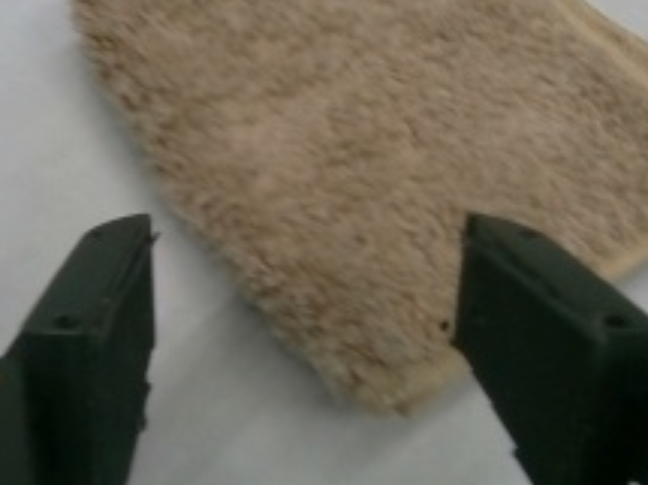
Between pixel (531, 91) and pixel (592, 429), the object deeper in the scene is pixel (531, 91).
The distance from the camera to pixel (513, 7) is 7.1 inches.
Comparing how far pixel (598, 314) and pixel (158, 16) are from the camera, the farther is pixel (158, 16).
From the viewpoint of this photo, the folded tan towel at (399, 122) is 6.3 inches away.
